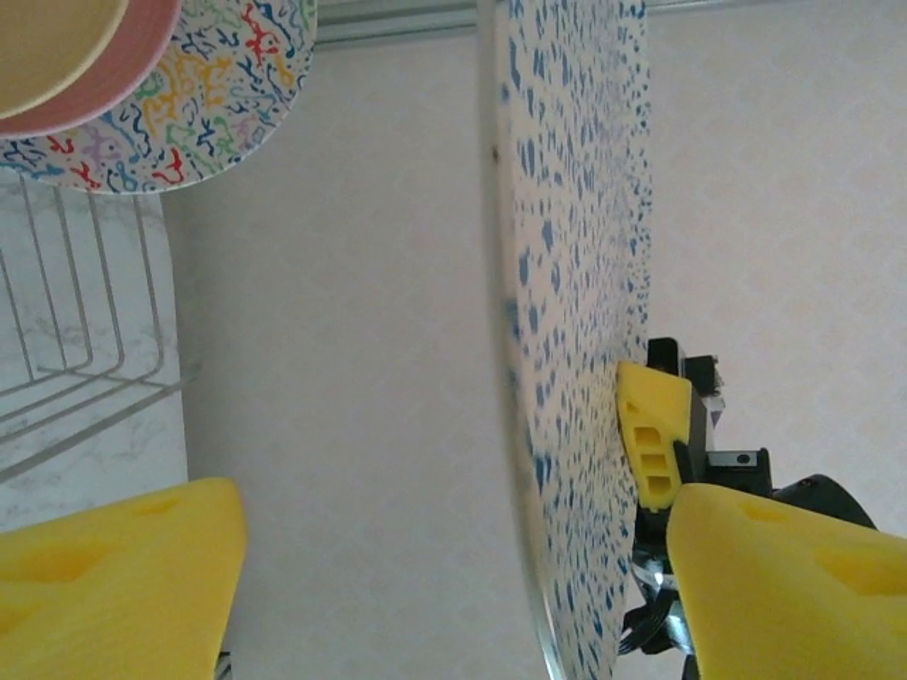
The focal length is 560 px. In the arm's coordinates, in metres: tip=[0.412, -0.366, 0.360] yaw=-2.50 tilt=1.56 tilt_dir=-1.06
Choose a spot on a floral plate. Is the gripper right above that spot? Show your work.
Floral plate: pixel (214, 99)
Going straight down, the gripper lands: left of the image
Offset right in the image ≈ -0.008 m (measured parallel to the ground, though from here the point appears right of the landing spot)
Offset up in the image ≈ 0.318 m
Image right, in the arm's axes = (cos(yaw), sin(yaw)) = (cos(-2.50), sin(-2.50)) = (-0.801, -0.598)
Image up, in the arm's axes = (-sin(yaw), cos(yaw)) = (0.598, -0.801)
Move = offset right · image right + offset up · image up = -0.008 · (-0.801, -0.598) + 0.318 · (0.598, -0.801) = (0.197, -0.250) m
Target = tip + move = (0.412, -0.366) + (0.197, -0.250) = (0.609, -0.616) m
Length of the move = √(0.197² + (-0.250)²) = 0.318 m
Lined up (within 0.02 m)? 0.318 ≥ 0.02, so no
